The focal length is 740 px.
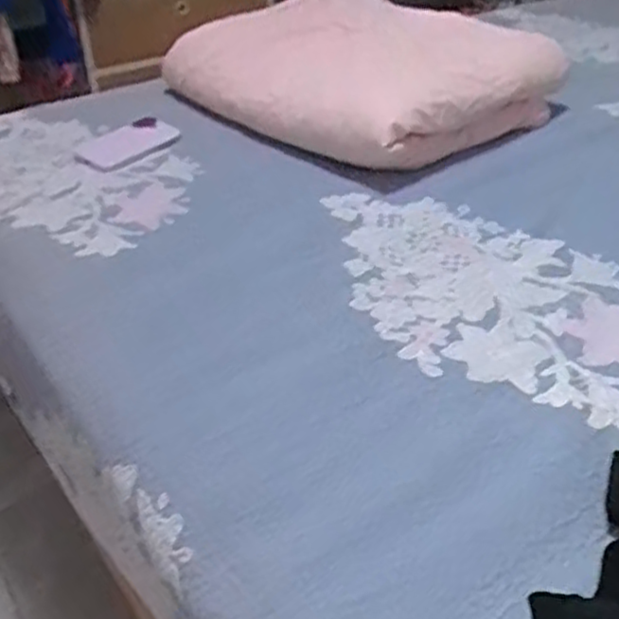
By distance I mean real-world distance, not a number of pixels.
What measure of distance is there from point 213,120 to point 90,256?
1.326ft

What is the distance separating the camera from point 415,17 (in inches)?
47.42

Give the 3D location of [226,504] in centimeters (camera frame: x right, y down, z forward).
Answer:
(-6.2, 14.6, 55.5)

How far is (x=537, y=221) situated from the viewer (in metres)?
0.877

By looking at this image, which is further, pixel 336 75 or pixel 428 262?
pixel 336 75

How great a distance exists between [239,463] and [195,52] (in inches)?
26.08

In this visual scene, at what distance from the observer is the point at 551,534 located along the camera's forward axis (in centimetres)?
51.1

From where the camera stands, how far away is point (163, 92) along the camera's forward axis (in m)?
1.161

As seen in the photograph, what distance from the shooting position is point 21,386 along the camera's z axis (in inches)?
35.69

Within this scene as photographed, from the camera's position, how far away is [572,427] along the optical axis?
0.597 m

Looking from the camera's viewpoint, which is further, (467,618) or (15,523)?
(15,523)

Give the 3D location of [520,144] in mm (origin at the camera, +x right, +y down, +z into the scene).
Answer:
(298, -233, 1039)

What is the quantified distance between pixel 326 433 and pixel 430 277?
0.261 m

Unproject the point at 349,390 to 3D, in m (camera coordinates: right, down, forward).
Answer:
(0.035, 0.070, 0.638)

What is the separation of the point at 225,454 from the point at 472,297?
0.320 meters

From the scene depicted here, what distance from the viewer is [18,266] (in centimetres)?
86.6

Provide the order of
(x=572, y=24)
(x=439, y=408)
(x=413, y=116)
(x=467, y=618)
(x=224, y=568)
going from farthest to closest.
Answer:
1. (x=572, y=24)
2. (x=413, y=116)
3. (x=439, y=408)
4. (x=224, y=568)
5. (x=467, y=618)

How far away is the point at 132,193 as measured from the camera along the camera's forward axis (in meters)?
0.906

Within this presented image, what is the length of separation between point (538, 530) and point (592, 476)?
0.071 metres

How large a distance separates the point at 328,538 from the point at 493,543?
0.115 m

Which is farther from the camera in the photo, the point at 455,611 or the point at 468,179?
the point at 468,179

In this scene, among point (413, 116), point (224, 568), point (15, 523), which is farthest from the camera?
point (15, 523)

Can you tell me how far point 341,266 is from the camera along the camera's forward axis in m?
0.797
